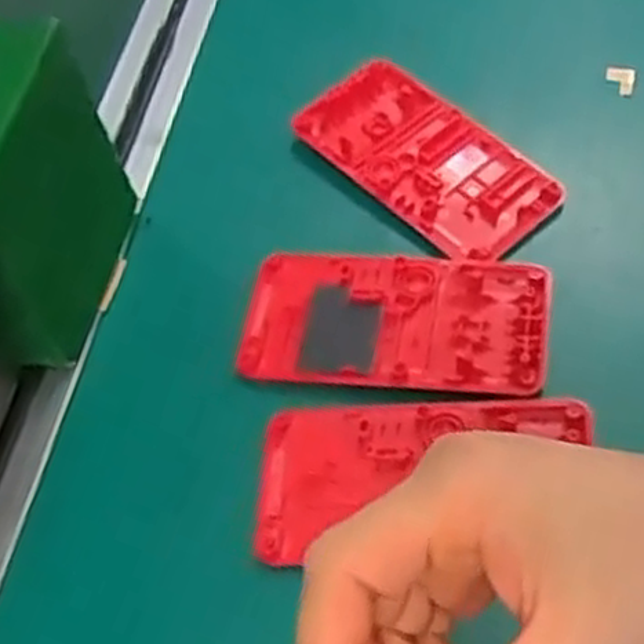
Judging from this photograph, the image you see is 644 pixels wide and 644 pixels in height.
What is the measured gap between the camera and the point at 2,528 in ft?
1.286

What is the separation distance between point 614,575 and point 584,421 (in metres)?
0.158

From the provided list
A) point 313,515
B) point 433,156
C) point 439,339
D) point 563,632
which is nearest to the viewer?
point 563,632

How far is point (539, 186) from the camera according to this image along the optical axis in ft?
1.447

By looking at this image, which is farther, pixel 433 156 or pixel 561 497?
pixel 433 156

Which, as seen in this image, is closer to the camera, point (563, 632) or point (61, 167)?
point (563, 632)

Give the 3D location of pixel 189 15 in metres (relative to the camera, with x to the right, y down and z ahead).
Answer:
(-0.071, -0.165, 0.552)

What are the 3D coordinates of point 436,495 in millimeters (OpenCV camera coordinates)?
(25, 37, 215)

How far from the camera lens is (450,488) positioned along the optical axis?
215mm

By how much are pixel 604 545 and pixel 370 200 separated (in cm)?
26.4

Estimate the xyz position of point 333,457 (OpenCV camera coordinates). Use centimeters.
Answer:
(0.4, 5.0, 37.7)

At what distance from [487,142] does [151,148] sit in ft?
0.531

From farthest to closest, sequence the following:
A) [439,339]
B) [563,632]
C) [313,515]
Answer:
[439,339], [313,515], [563,632]

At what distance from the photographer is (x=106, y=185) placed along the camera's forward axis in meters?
0.436

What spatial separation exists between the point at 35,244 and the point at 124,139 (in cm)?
12.6

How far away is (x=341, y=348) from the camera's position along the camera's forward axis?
402 millimetres

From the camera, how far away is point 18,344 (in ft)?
1.354

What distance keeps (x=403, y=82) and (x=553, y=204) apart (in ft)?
0.339

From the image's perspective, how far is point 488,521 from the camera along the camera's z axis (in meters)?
0.216

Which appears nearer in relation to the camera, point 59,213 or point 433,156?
point 59,213

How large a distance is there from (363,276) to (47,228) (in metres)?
0.126

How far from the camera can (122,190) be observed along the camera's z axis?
44.9cm

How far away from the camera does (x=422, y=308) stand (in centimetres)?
41.4
